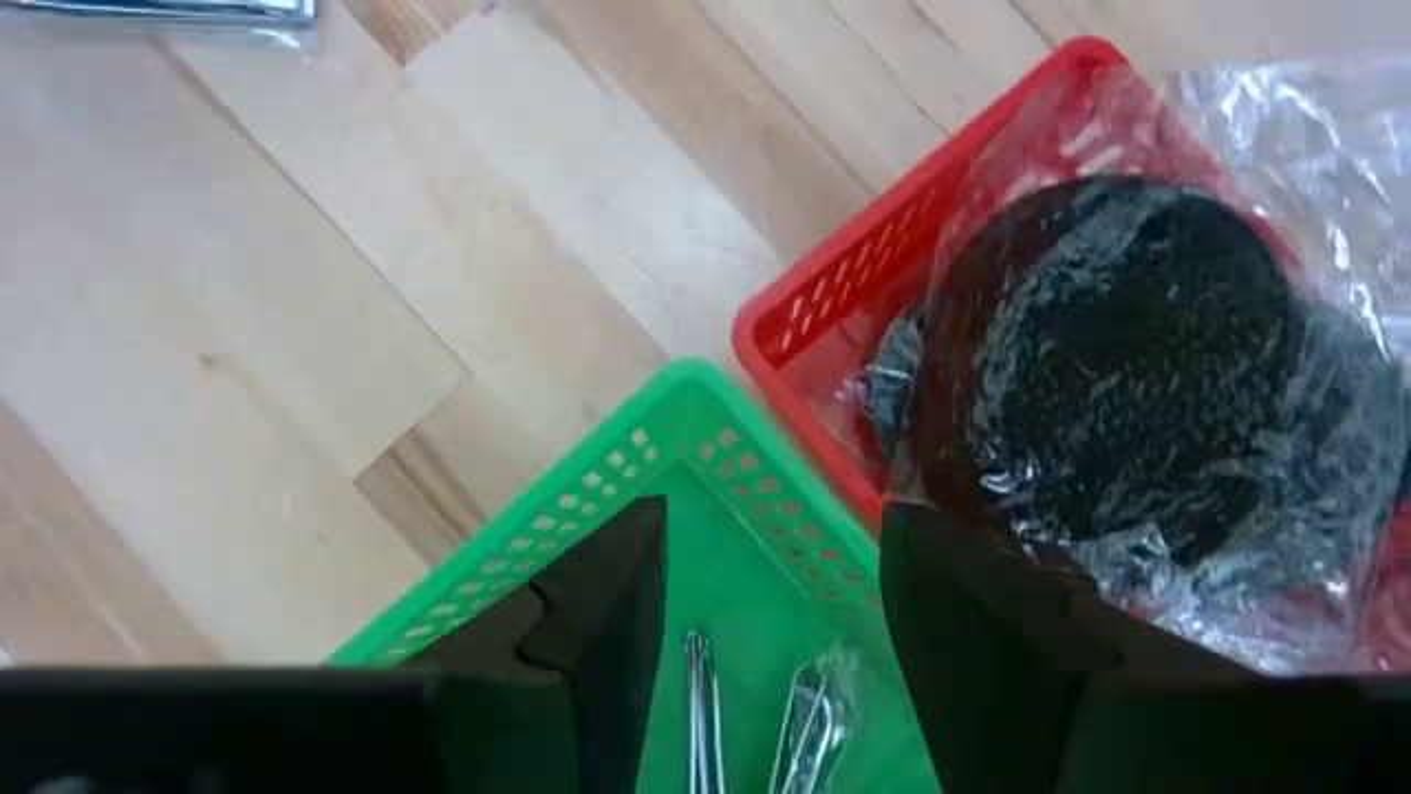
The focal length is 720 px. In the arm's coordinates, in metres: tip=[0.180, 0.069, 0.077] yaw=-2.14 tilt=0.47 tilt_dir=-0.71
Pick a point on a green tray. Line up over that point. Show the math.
Green tray: at (772, 574)
Going straight down, the gripper lands at: (726, 500)
Gap right in the picture ≈ 0.013 m
Gap up in the picture ≈ -0.020 m
Picture right, in the arm's axes = (cos(yaw), sin(yaw)) = (cos(-2.14), sin(-2.14)) = (-0.539, -0.842)
Picture up, in the arm's axes = (-sin(yaw), cos(yaw)) = (0.842, -0.539)
Move = gap right * picture right + gap up * picture up = 0.013 * (-0.539, -0.842) + (-0.020) * (0.842, -0.539) = (-0.024, 0.000) m
Goal = tip + move = (0.180, 0.069) + (-0.024, 0.000) = (0.156, 0.069) m
Distance to move = sqrt((-0.024)^2 + 0.000^2) = 0.024 m
Lined up before the move (within 0.02 m)? 0.024 >= 0.02, so no
